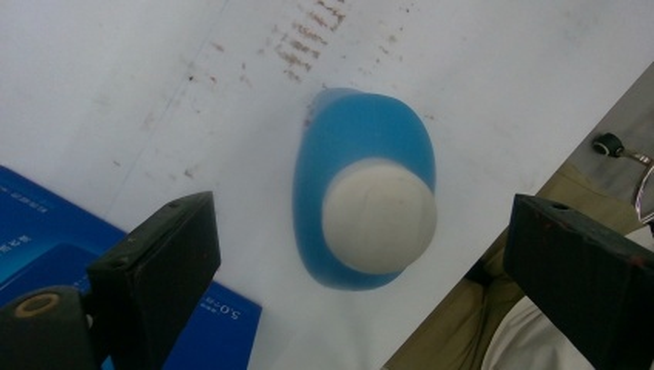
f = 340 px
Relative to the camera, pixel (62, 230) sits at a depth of 10.1 inches.
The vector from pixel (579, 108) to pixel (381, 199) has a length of 11.9 inches.
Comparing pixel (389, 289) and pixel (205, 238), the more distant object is pixel (389, 289).
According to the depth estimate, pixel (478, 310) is 19.7 inches from the camera.
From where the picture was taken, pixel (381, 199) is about 3.6 inches away.
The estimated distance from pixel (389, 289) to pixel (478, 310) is 10.2 inches.
